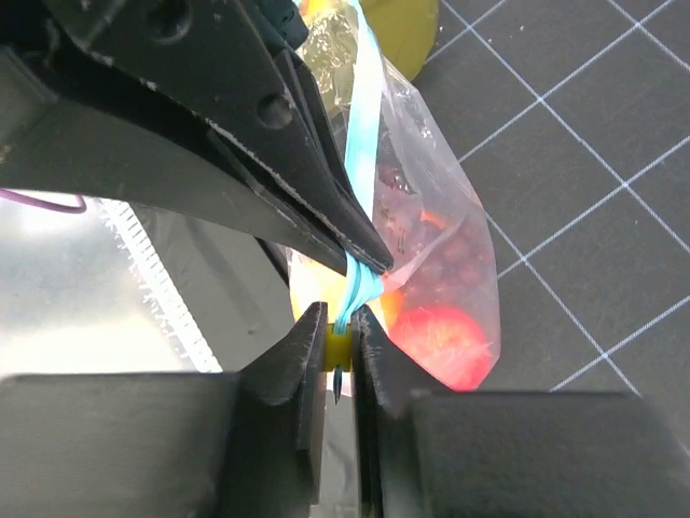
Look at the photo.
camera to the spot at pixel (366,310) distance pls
13.1 centimetres.
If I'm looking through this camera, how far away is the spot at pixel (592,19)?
39.3 centimetres.
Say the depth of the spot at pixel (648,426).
3.2 centimetres.
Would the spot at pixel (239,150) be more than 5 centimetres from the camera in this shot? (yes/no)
Yes.
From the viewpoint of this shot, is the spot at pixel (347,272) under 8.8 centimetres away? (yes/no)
No.
